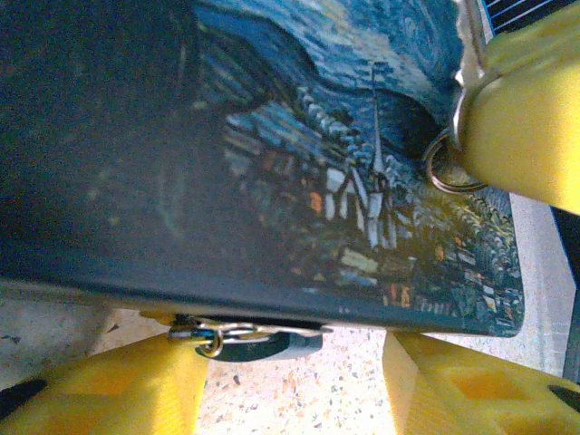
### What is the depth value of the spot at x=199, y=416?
0.105 meters

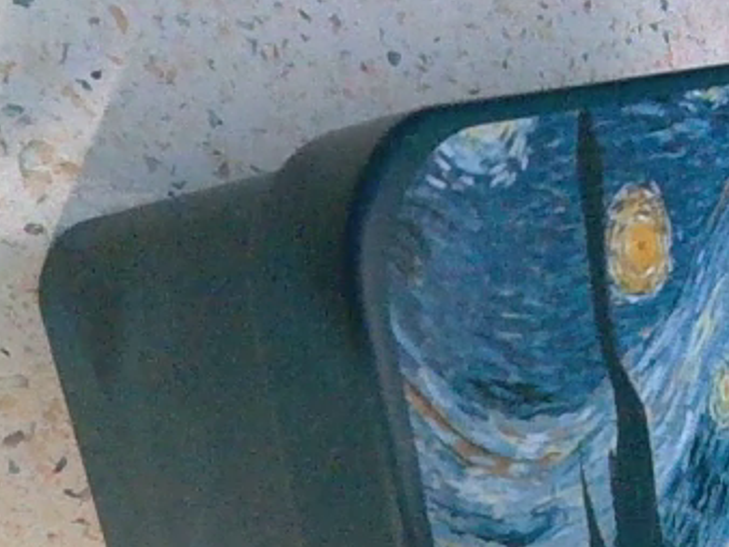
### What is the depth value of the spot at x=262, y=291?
0.082 meters

